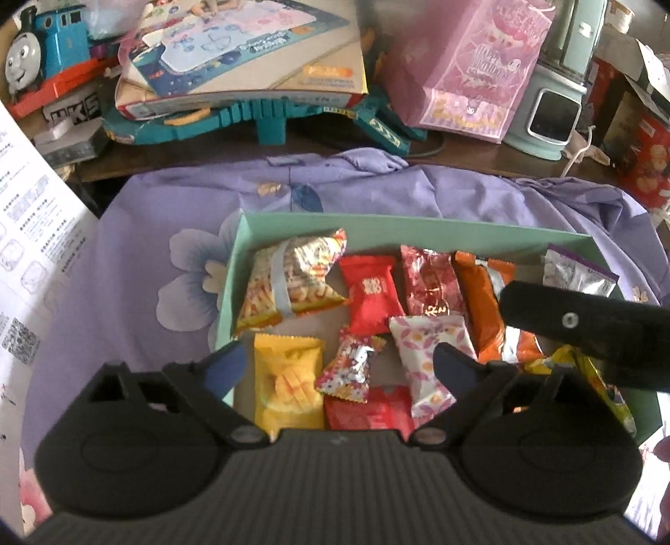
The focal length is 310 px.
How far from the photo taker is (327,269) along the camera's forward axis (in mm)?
230

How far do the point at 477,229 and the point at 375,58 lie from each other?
0.37 m

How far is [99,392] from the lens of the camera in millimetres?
65

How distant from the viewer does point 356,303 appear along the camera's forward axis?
0.789 feet

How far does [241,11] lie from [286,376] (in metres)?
0.43

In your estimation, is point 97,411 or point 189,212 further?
point 189,212

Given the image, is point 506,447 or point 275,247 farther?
point 275,247

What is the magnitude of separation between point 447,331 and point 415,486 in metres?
0.19

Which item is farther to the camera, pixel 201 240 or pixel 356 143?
pixel 356 143

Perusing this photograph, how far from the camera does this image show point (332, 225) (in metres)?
0.25

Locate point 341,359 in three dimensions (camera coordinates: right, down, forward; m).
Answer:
(0.003, 0.064, 0.210)

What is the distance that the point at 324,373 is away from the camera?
205mm

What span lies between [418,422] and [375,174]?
28.1 cm

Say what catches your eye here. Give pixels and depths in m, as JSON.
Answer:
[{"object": "purple cloth", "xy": [159, 234], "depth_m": 0.283}, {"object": "green box", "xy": [247, 234], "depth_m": 0.242}, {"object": "kitty packet", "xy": [352, 368], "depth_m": 0.205}]

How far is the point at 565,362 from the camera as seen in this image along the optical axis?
8.29 inches

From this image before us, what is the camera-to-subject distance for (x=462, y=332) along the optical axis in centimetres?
22.1

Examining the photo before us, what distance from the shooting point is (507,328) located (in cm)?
21.8

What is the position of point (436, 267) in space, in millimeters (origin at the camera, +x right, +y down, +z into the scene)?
(87, 0, 266)
